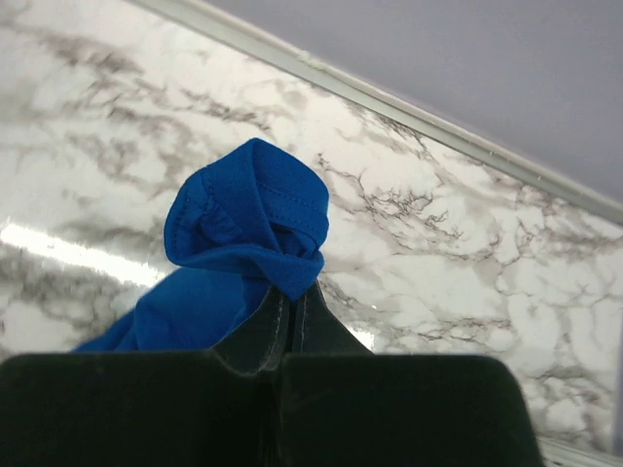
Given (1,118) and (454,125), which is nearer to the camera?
(1,118)

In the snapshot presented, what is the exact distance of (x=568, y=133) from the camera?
45.7 cm

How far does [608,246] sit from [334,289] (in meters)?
0.402

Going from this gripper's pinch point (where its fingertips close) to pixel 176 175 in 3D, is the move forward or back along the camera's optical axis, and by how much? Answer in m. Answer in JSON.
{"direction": "forward", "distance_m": 0.242}

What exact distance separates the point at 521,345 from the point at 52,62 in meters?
0.604

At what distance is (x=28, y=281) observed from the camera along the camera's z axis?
34.2 cm

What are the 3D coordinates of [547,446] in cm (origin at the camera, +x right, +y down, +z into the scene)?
(26.9, 24.3, 43.5)

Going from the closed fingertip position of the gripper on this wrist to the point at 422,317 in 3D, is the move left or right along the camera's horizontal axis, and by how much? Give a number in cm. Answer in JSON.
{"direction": "right", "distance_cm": 13.0}

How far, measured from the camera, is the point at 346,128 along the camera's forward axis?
0.450m

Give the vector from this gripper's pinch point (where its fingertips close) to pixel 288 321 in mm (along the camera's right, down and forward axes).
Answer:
(-1, 3, -49)

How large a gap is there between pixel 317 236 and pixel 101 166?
329mm

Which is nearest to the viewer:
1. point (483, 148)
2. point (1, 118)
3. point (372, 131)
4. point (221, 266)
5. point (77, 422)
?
point (77, 422)

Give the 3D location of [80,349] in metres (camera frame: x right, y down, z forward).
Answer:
(-0.211, 0.103, 0.341)

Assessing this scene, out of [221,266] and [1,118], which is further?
[1,118]

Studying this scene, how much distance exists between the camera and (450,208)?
467mm

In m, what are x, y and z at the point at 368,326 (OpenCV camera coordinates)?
(0.059, 0.099, 0.415)

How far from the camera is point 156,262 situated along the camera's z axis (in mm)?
372

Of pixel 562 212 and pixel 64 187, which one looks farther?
pixel 562 212

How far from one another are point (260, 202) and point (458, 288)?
1.275 feet

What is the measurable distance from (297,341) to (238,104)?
15.08 inches

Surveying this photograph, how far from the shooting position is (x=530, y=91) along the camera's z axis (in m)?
0.414

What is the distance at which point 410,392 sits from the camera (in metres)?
0.032

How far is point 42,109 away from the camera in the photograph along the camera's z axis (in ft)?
1.209

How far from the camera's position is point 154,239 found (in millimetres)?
375

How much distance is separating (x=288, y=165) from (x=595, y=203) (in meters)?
0.569

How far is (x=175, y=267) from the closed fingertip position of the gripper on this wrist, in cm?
26.0

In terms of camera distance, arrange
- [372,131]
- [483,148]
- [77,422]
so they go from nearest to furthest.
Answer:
[77,422], [372,131], [483,148]
